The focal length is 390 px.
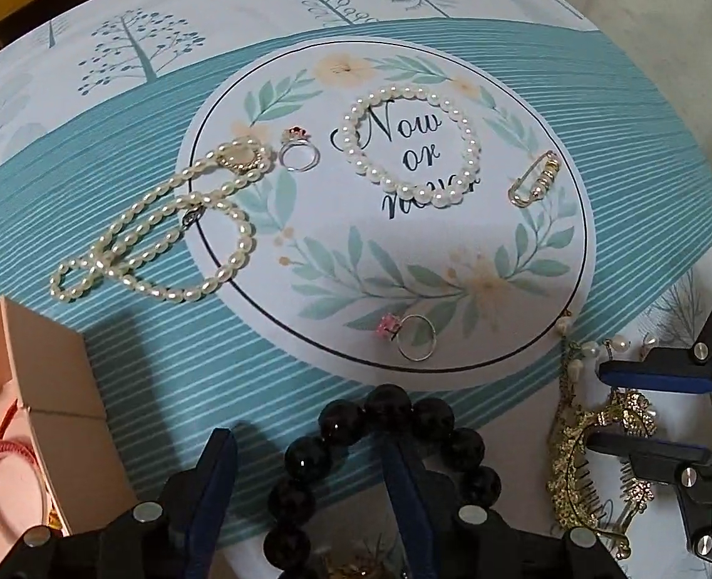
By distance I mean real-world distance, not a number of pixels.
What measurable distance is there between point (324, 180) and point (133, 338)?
0.098 m

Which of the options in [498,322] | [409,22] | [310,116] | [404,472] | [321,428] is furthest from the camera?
[409,22]

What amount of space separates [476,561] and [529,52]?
12.12 inches

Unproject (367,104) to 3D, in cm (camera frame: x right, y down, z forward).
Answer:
(0.8, -9.0, 17.3)

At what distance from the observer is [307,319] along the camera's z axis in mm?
135

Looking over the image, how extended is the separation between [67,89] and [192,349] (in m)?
0.201

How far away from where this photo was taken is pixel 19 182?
143 millimetres

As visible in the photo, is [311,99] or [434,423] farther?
[311,99]

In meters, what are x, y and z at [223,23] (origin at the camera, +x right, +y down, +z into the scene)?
(-0.078, -0.179, 0.198)

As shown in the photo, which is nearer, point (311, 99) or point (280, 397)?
point (280, 397)

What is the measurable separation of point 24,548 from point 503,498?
15.1 centimetres

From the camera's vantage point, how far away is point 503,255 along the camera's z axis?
15.6 cm

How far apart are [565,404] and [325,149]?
14.8cm

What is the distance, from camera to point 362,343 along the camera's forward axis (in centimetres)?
13.5

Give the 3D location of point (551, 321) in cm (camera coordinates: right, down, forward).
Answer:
(8.4, 1.1, 14.9)

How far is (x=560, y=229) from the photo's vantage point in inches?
6.58

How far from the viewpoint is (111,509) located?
8.5cm

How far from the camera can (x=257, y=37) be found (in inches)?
7.62

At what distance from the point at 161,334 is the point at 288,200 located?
0.072 meters

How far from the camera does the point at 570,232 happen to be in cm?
16.8

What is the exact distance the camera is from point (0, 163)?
0.146m

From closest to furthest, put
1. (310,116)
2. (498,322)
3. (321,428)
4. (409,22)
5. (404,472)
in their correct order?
(404,472) → (321,428) → (498,322) → (310,116) → (409,22)

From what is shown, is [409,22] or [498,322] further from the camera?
[409,22]
